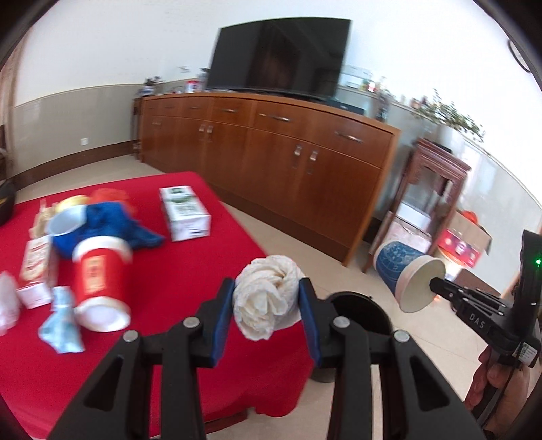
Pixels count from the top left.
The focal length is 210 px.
depth from camera for pixel (227, 74)
Measure in centimetres. Number only.
132.5
How far does the tissue wad seen at (268, 296) sit from pixel (323, 225) in centimetres? Number only.
102.9
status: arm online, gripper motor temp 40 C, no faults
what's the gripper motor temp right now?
The gripper motor is at 40 C.
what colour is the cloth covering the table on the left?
The tablecloth is red.
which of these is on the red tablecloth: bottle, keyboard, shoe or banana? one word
Bottle
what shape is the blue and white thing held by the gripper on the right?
It's roughly cylindrical.
Based on this photo, what's the distance between pixel (424, 268) and pixel (212, 184) in centimetres? Number only.
143.7
